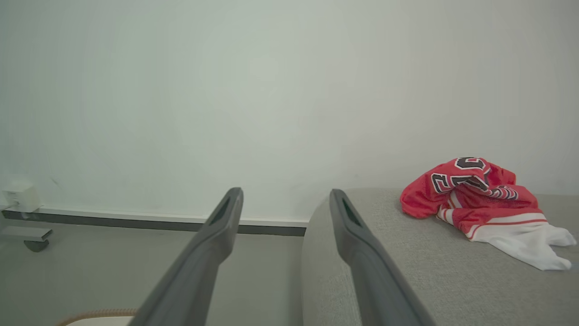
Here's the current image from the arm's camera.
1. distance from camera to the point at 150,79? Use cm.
59.1 centimetres.
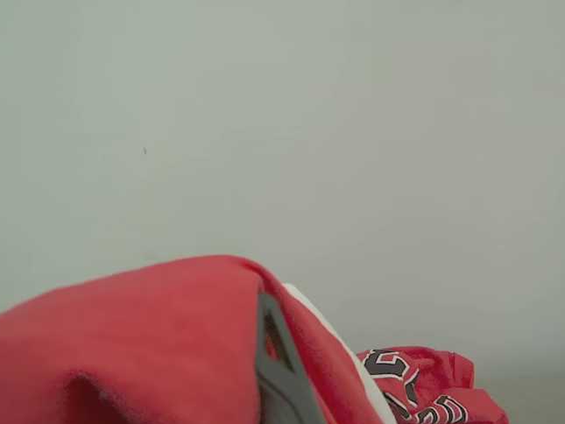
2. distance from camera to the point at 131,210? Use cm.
60.7 centimetres.
